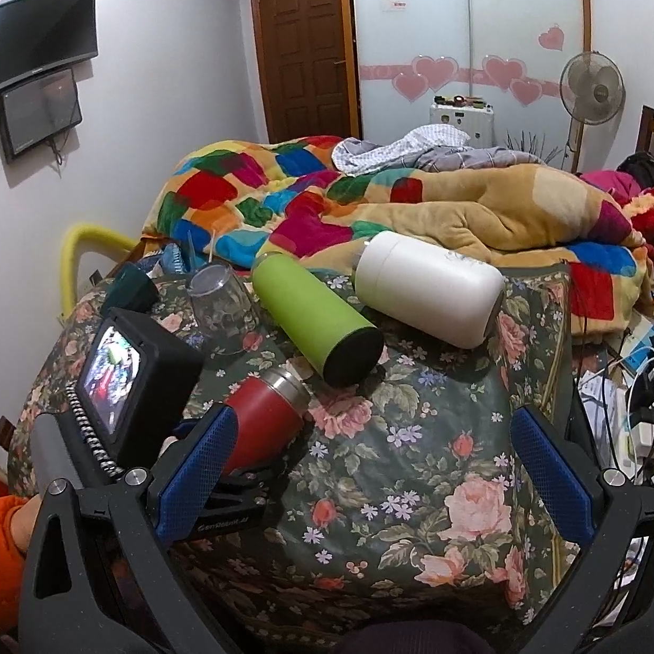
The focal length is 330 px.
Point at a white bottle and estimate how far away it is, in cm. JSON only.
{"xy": [441, 292], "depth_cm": 27.7}
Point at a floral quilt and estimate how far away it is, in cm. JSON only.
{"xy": [409, 507], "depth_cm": 21.7}
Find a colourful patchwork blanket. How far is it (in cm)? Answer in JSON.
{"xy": [244, 197], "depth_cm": 79.9}
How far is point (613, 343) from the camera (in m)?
0.526
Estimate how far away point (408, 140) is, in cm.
93.5
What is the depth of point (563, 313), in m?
0.415
